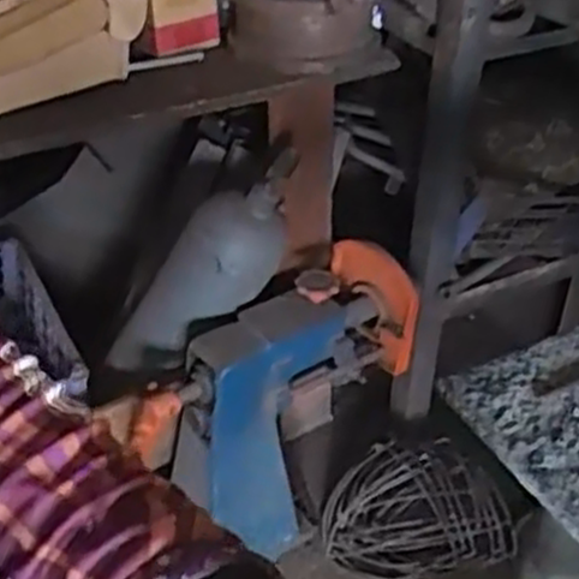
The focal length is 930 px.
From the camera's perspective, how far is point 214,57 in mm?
1336

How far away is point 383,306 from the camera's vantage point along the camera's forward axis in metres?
1.460

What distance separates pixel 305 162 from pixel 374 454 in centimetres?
54.0

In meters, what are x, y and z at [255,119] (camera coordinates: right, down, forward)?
(-0.058, -0.282, 1.530)

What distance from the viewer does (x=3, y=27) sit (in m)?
1.160

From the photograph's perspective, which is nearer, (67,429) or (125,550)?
(125,550)

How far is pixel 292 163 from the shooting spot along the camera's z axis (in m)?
1.337

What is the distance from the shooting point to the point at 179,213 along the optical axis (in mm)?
1833

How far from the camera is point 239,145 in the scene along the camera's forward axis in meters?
1.571

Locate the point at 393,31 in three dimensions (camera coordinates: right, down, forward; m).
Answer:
(0.151, -0.379, 1.367)

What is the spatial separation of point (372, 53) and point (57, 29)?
441mm

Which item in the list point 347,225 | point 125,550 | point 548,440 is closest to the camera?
point 125,550

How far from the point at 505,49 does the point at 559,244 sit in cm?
38.2

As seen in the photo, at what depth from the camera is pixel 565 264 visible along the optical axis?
1672 mm

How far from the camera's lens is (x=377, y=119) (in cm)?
171.9

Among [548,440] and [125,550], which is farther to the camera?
[548,440]

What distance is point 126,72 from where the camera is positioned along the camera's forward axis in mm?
1204

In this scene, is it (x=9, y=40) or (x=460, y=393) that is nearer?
(x=460, y=393)

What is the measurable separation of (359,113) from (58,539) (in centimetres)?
150.6

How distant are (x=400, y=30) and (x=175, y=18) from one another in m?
0.321

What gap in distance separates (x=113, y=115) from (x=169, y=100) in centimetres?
7.7

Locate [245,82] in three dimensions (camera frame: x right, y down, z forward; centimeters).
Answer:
(-6.0, -27.8, 123.8)

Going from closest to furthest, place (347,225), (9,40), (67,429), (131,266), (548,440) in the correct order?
(67,429) < (548,440) < (9,40) < (347,225) < (131,266)
